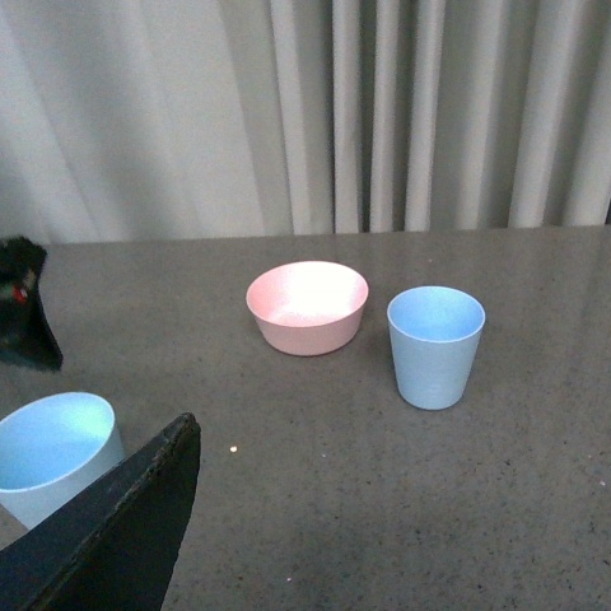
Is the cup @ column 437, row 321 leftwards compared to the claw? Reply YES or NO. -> NO.
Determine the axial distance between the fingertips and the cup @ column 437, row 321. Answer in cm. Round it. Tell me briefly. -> The cup @ column 437, row 321: 31 cm.
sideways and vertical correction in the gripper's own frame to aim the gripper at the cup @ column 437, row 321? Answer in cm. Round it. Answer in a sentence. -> Move 5 cm to the right and 16 cm down.
